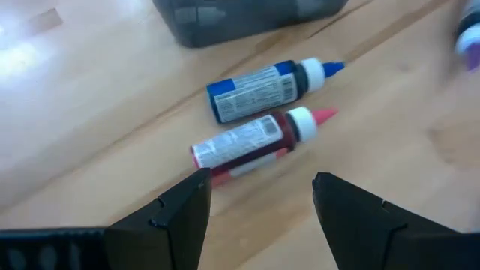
**Is the red bottle at 251,142 inside 0.09 m of the manipulator's finger tips?**
yep

